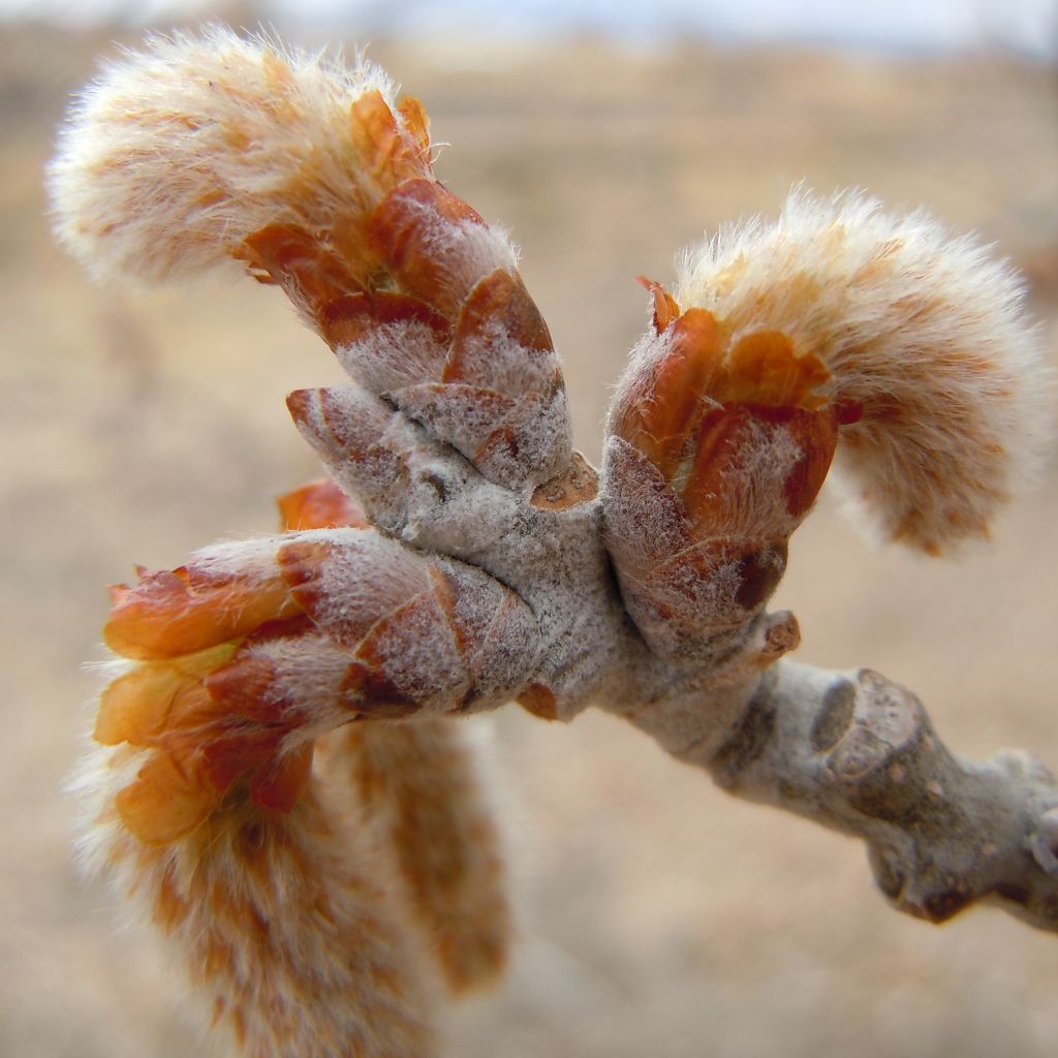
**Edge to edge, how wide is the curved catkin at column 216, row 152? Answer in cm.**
Roughly 0.6 centimetres.

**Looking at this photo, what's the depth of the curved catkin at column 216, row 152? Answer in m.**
About 0.046 metres from the camera.

